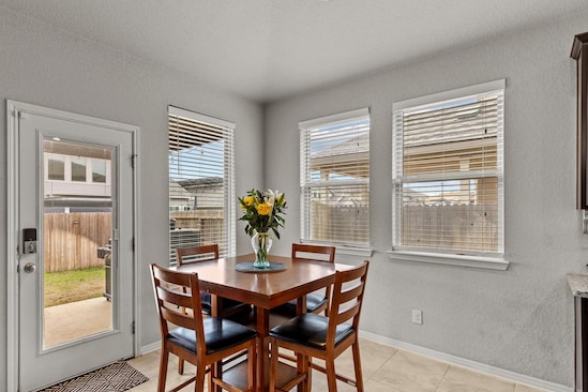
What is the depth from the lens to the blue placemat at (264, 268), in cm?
233.0
